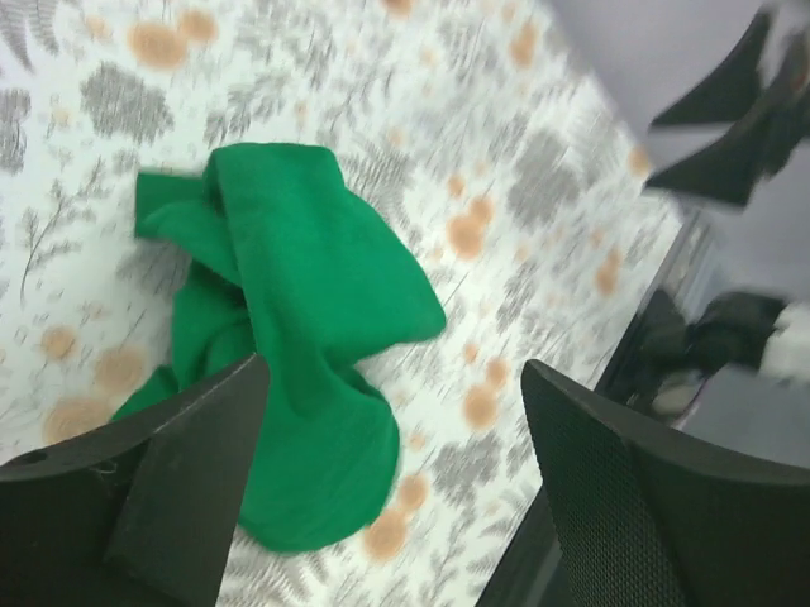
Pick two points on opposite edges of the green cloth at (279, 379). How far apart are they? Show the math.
Actual size ≈ 27.4 cm
Opposite edges: (265, 545), (300, 146)
Apparent size = √((300 - 265)² + (545 - 146)²) = 401 px
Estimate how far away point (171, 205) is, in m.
0.333
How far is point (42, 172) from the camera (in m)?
0.327
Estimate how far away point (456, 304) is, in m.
0.486
